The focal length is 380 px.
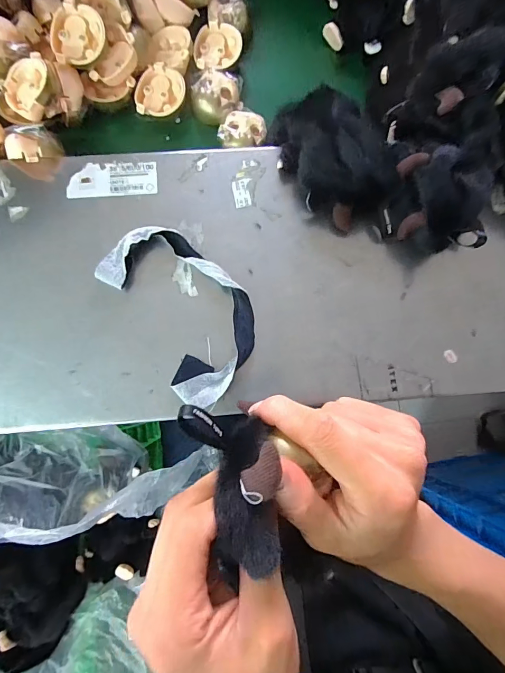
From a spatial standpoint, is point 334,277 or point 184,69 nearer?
point 334,277

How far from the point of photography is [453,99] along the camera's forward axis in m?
0.307

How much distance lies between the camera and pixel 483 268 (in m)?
0.340

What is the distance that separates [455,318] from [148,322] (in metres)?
0.268

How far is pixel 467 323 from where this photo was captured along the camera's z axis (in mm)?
333

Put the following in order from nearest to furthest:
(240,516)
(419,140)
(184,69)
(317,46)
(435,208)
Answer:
(240,516), (435,208), (419,140), (184,69), (317,46)

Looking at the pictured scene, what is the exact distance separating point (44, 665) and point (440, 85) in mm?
709

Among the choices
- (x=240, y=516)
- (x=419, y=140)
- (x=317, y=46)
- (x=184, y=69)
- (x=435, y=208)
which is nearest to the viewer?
(x=240, y=516)

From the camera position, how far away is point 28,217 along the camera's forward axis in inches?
13.09

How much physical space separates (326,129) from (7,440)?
42.0 cm

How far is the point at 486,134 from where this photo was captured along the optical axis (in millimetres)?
319

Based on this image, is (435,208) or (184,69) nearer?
(435,208)

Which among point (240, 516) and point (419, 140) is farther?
point (419, 140)

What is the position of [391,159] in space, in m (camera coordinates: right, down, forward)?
(0.116, -0.148, 0.316)

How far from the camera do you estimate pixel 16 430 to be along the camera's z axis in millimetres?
309

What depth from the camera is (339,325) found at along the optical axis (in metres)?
0.325

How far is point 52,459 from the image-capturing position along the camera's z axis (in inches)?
14.64

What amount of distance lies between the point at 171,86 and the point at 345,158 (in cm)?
19.1

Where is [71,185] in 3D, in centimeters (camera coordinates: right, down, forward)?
(-16.2, -13.4, 33.7)

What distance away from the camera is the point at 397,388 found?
323 millimetres

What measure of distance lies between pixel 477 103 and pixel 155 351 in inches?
13.53

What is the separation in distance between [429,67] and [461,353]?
243mm

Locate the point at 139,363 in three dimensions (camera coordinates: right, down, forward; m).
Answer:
(-0.095, 0.023, 0.319)
